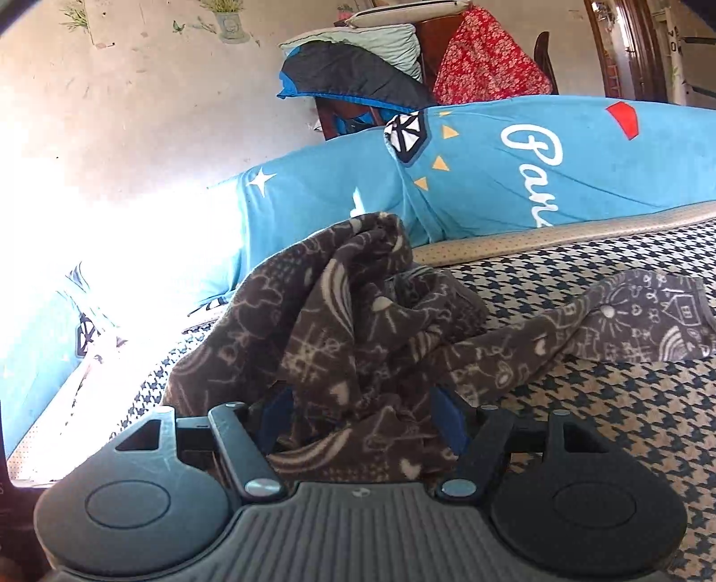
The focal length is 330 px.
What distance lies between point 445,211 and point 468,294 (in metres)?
0.159

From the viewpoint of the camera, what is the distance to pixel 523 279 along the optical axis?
0.330m

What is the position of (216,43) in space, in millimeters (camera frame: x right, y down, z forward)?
(-561, -1050, 897)

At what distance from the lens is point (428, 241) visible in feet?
1.353

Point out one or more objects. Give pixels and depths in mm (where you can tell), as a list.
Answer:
- pale wall [112,112]: 639 mm
- red flowered cloth [488,63]: 829 mm
- fleece garment [340,323]
- blue cushions [515,170]: 359 mm
- bed cover [627,403]: 193 mm
- squared cuff [702,304]

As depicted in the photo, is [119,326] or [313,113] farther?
[313,113]

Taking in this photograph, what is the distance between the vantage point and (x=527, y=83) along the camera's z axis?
82.1 cm

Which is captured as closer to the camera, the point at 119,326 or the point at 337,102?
the point at 119,326

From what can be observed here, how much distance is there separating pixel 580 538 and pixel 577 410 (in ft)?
0.729

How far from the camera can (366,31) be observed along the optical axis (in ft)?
2.920

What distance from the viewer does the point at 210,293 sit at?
0.496m

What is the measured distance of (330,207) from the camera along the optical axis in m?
0.419

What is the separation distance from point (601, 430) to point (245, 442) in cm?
24.5

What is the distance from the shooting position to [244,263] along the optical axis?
1.542ft

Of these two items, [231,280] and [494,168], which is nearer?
[494,168]

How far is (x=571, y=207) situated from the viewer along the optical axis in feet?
1.184

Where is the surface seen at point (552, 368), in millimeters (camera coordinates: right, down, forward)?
(162, 48, 244)
